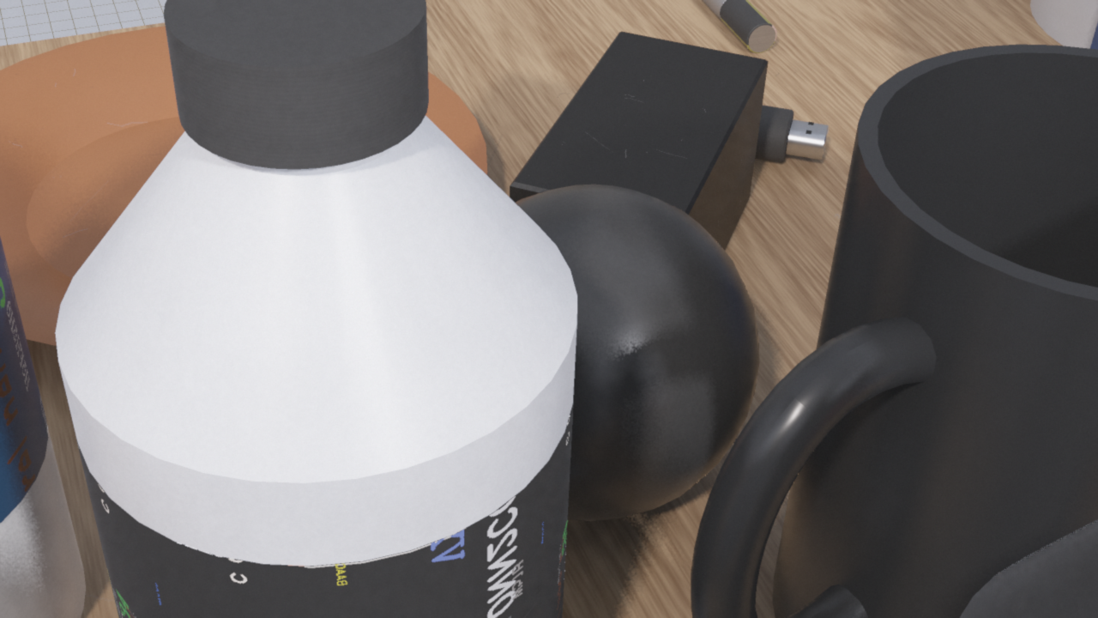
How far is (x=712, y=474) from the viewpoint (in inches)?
12.25

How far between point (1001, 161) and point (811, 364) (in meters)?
0.078

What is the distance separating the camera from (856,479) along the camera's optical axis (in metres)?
0.234

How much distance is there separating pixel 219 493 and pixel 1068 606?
9.4 cm

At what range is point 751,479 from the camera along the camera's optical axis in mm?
201

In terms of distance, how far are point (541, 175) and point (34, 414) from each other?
0.124 metres

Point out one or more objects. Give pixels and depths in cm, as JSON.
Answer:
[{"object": "bottle", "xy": [321, 342], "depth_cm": 16.8}]

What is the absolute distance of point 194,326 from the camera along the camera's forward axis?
169 millimetres

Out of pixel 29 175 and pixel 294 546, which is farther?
pixel 29 175

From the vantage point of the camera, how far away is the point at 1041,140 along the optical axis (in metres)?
0.254

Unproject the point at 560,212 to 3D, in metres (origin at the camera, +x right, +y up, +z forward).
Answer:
(0.002, 0.018, 0.271)

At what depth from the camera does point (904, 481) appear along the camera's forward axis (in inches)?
8.84

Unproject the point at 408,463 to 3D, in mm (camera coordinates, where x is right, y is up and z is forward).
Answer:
(-16, -18, 170)

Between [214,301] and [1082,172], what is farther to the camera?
[1082,172]

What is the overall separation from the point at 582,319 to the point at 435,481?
3.45 inches

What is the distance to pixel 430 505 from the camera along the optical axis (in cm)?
17.6

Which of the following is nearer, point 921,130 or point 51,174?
point 921,130

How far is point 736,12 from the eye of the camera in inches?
18.21
